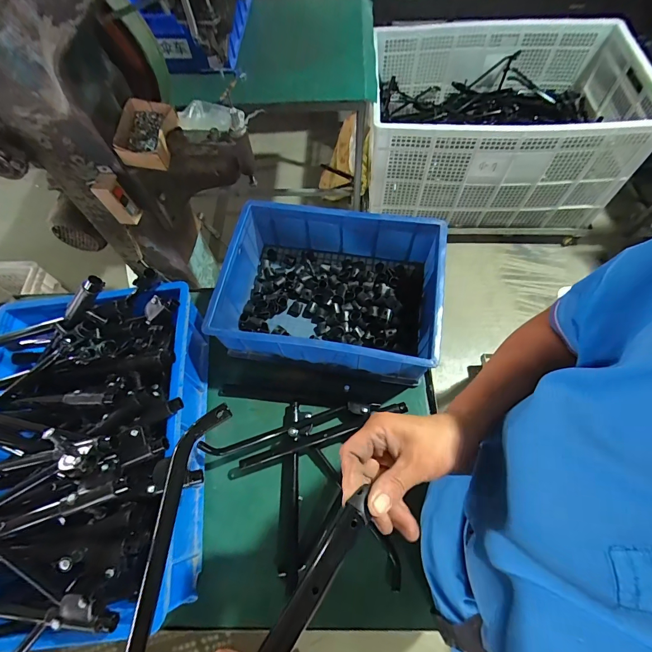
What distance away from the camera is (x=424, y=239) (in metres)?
0.74

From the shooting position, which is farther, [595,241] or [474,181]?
[595,241]

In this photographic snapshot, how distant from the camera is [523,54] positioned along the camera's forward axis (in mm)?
1406

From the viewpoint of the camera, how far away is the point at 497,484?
0.31 meters

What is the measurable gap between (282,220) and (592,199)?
1.38 m

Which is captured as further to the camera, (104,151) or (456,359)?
(456,359)

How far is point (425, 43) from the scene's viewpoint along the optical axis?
142.8 cm

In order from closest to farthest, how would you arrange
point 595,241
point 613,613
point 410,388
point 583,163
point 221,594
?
point 613,613 → point 221,594 → point 410,388 → point 583,163 → point 595,241

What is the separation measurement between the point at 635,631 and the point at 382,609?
48.0 cm

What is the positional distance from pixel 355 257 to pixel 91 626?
0.73 meters

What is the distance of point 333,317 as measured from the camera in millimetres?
753

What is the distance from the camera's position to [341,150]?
172.1 centimetres

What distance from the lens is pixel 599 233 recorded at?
5.387ft

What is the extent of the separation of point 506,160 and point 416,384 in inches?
41.33

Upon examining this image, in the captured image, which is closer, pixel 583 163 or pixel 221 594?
pixel 221 594

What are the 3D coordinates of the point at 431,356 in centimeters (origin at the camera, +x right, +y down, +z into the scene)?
(17.5, 5.0, 58.7)

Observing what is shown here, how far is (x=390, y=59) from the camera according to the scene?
165.4cm

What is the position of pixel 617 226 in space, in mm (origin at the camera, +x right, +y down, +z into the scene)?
(1326, -451, 1615)

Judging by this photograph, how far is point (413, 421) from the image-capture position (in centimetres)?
31.5

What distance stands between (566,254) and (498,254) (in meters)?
0.31

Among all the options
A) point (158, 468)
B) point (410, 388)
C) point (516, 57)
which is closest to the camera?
point (158, 468)

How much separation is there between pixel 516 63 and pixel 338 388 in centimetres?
161.3

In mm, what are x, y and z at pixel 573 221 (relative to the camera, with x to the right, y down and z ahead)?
(1097, -464, 1571)
